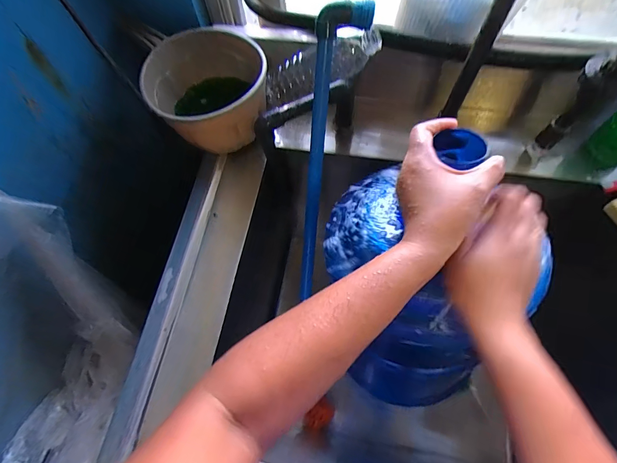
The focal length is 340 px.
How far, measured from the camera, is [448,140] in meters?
0.327

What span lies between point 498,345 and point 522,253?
8.4 cm

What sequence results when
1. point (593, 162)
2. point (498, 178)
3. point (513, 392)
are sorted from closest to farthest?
point (513, 392), point (498, 178), point (593, 162)

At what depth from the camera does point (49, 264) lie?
0.461 metres

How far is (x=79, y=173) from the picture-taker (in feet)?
1.823

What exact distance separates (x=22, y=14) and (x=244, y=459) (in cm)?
52.7

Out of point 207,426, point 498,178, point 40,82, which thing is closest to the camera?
point 207,426

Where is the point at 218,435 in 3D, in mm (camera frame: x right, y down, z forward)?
(-61, 138, 233)

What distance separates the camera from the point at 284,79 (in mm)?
517

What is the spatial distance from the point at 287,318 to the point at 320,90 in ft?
1.004

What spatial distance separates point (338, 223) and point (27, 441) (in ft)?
1.701

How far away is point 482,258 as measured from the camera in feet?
0.988

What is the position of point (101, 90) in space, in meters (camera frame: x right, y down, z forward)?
(-0.320, -0.218, 0.532)

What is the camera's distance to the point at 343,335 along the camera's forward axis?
0.271m

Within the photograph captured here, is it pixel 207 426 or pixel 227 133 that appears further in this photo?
pixel 227 133

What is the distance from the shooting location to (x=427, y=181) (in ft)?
0.974

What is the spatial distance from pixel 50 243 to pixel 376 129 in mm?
559

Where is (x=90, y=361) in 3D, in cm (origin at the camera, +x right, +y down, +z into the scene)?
(-34.2, 20.4, 54.0)

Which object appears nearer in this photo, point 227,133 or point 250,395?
point 250,395

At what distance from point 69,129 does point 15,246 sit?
191 millimetres

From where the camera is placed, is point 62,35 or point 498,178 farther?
point 62,35

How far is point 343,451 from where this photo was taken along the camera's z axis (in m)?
0.669

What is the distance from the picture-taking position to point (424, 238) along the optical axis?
289 millimetres
